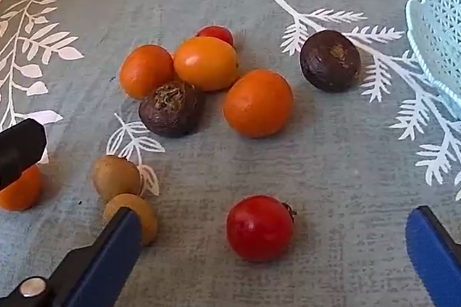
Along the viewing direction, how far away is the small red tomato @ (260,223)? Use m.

0.146m.

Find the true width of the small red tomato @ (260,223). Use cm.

2.8cm.

